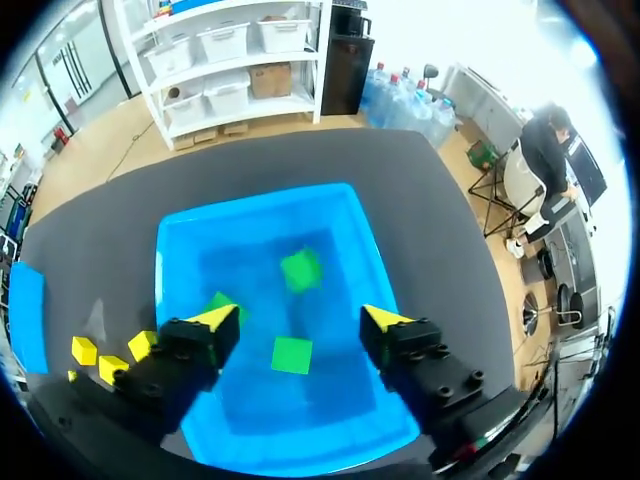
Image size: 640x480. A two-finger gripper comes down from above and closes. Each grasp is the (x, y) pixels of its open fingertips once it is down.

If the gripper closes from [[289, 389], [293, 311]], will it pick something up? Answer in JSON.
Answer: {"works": true}

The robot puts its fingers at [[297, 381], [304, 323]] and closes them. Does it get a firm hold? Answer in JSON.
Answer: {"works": true}

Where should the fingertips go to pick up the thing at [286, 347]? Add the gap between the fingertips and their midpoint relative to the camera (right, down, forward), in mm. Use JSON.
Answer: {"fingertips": [[264, 347], [321, 355]], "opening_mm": 52, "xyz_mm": [-13, 107, 170]}

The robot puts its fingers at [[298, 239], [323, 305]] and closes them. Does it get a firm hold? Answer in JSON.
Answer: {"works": false, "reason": "blocked"}

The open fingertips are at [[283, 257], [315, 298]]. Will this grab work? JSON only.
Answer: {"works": true}

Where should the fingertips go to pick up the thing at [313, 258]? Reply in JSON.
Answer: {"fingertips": [[281, 287], [320, 258]]}

